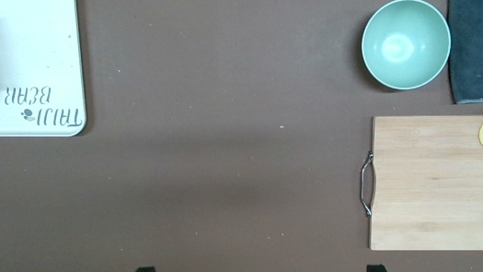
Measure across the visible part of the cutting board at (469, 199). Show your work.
Real size: about 23.8 cm
Endpoints: (469, 115), (469, 250)
Size in the image = 250 - 115 = 135 px
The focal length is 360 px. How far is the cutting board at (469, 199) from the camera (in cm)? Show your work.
Distance = focal length * real size / size in the image = 360 * 23.8 / 135 = 63.5 cm
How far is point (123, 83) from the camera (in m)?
0.604
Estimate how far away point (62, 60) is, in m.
0.597
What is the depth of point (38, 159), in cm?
62.8
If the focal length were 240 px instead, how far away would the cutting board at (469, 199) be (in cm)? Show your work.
Distance = focal length * real size / size in the image = 240 * 23.8 / 135 = 42.3 cm
